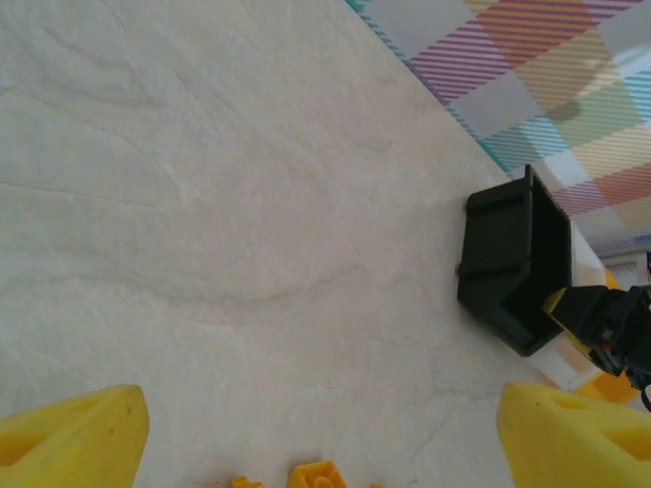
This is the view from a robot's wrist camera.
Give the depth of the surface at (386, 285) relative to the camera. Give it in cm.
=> ~37.4cm
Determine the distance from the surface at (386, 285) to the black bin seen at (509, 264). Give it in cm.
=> ~13.2cm
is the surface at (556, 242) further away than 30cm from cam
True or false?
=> true
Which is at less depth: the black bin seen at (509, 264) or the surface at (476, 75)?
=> the black bin seen at (509, 264)
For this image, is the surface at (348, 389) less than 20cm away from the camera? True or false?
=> false
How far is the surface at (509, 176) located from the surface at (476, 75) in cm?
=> ~21.4cm
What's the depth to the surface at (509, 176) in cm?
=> ~66.8cm
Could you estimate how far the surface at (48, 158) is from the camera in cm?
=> ~21.1cm
